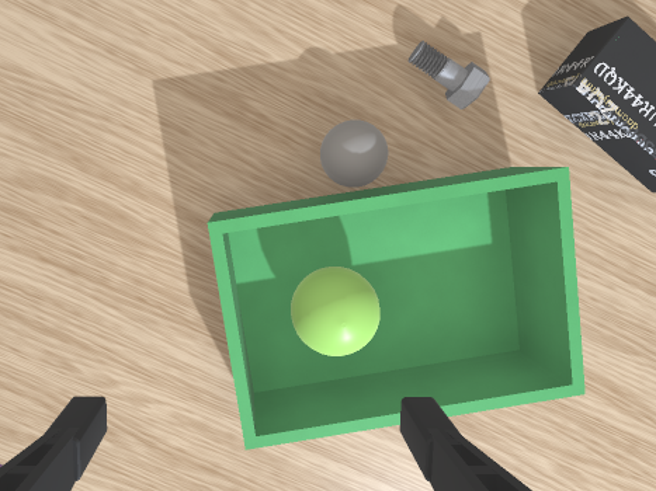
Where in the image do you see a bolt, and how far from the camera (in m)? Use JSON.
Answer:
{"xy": [451, 75], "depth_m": 0.315}

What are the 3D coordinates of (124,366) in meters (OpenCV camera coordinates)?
(-0.145, 0.086, 0.328)

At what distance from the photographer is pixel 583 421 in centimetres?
39.5

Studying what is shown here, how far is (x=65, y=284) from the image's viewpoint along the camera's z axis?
1.022ft

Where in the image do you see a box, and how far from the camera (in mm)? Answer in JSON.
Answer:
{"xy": [645, 110], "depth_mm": 323}

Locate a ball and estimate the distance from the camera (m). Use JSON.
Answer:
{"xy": [335, 310], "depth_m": 0.286}

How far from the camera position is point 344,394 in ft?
1.083

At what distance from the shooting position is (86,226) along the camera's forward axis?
30.8 cm

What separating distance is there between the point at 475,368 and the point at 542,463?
0.109m

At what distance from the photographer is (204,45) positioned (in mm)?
303

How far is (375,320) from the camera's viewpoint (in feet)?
0.988

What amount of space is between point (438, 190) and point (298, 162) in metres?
0.096

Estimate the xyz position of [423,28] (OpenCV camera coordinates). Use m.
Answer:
(0.062, -0.145, 0.326)

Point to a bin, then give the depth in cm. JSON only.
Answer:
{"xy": [434, 286], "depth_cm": 35.4}

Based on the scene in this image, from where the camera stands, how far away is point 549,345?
33.4 centimetres

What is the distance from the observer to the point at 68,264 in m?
0.310
